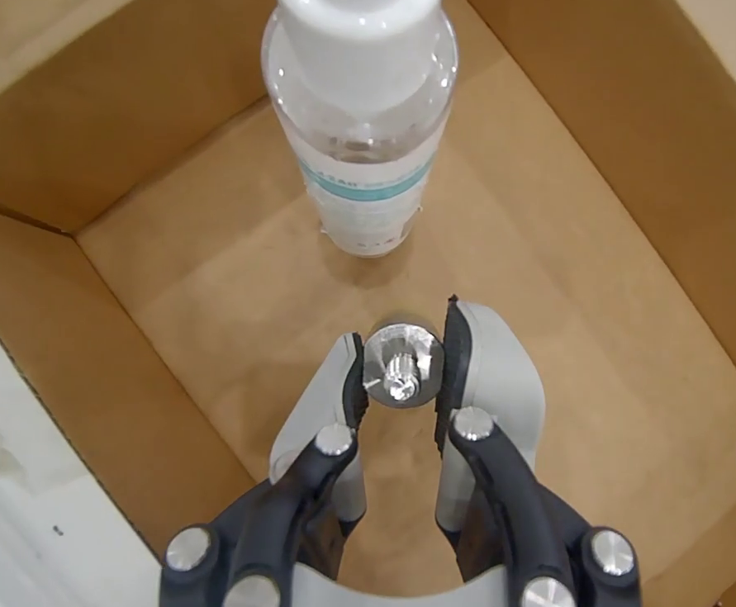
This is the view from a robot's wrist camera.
Is the white cap seen at (361, 93) in excess of 0.09m from the lens?
No.
Determine whether the spot at (16, 250) or the spot at (686, 81) is closer to the camera.
spot at (686, 81)
Is the spot at (230, 12) farther from the camera than the spot at (226, 205), or is it the other way around?
spot at (226, 205)
Tell me the depth offset from the spot at (638, 26) to the spot at (49, 262). (in m)
0.028
Work out how far the white cap seen at (361, 93) is from the spot at (230, 12). (in m)
0.099
